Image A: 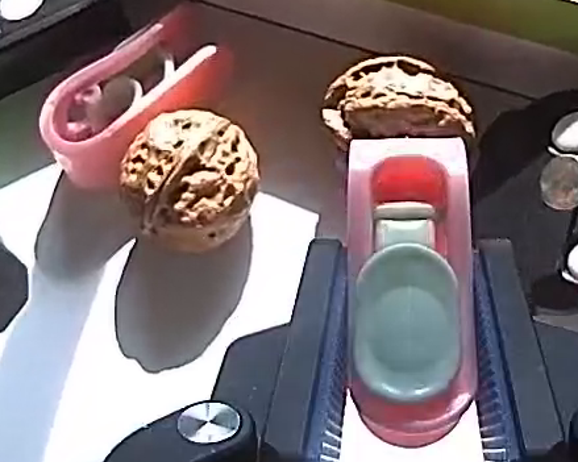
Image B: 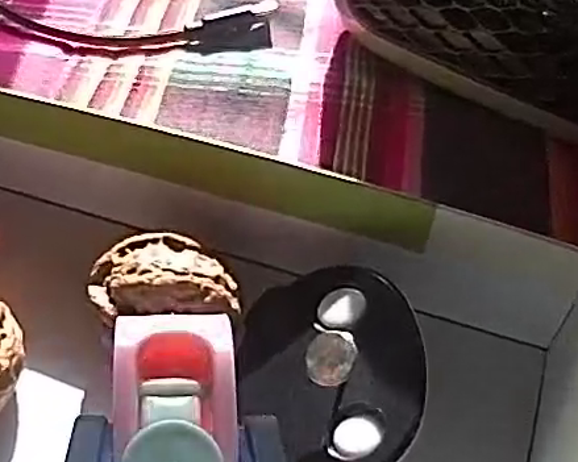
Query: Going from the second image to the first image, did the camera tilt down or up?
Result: down
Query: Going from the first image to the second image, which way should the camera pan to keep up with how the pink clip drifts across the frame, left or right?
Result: left
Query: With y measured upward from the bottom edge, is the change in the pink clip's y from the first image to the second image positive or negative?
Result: negative
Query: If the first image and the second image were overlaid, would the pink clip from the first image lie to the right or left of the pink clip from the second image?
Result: right
